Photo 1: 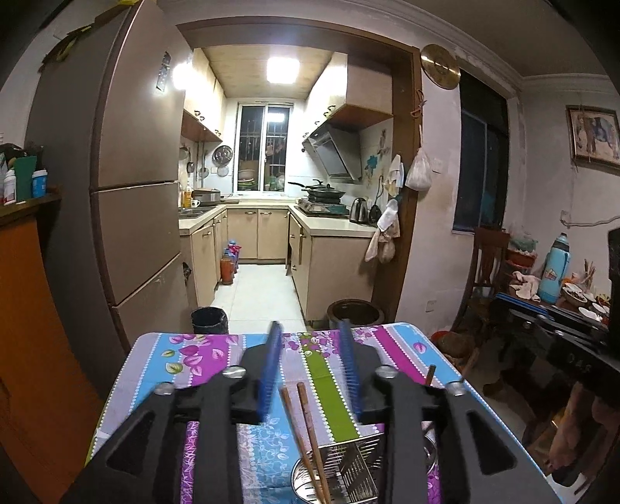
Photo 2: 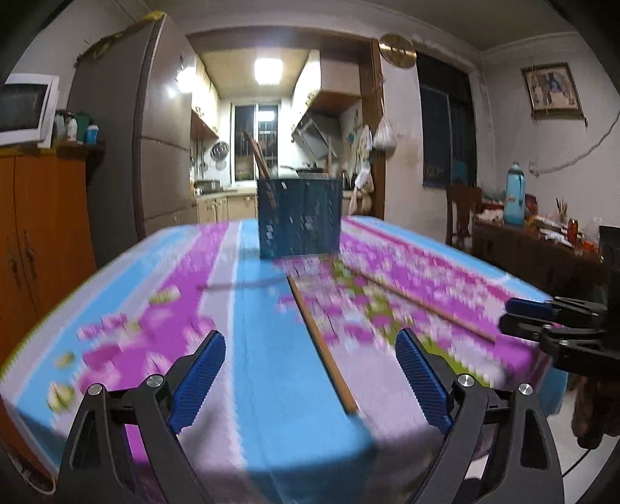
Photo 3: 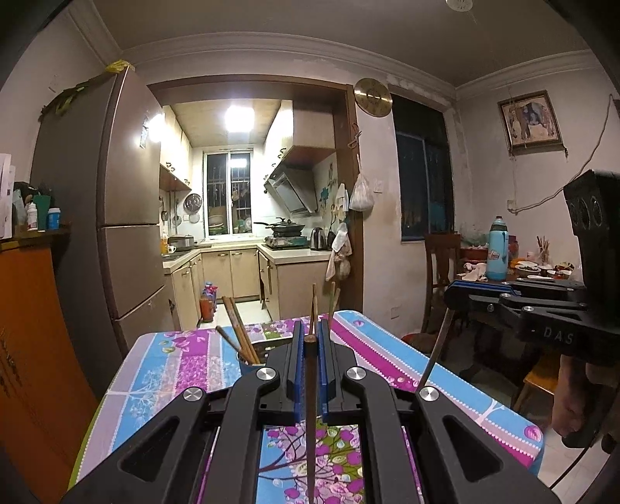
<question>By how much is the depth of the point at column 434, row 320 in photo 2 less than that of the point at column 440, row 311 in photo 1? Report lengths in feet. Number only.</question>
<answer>4.7</answer>
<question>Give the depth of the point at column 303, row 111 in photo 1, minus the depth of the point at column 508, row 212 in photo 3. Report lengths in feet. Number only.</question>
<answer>4.3</answer>
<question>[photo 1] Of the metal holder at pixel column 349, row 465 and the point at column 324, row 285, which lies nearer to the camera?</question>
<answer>metal holder at pixel column 349, row 465</answer>
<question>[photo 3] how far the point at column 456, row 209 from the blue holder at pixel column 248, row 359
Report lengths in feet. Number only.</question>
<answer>8.0</answer>
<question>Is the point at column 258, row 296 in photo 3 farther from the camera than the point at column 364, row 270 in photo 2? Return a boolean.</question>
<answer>true</answer>
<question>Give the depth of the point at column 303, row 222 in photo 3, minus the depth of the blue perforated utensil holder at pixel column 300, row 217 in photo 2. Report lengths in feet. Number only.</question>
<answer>7.8</answer>
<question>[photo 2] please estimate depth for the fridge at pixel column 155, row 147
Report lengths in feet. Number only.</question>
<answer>2.6</answer>
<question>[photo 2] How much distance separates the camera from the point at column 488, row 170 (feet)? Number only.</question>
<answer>5.8</answer>
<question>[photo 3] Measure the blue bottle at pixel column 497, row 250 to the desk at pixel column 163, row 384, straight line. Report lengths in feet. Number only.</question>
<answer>5.0</answer>
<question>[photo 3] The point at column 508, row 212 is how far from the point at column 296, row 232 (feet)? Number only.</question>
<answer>7.0</answer>
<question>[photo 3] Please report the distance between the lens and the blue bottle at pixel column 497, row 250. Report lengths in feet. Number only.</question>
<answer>3.3</answer>
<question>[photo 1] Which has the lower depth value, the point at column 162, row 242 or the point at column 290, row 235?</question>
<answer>point at column 162, row 242</answer>
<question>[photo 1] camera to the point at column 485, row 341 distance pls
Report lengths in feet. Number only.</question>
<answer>5.2</answer>
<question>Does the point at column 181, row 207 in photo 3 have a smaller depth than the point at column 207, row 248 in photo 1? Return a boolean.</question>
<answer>false</answer>
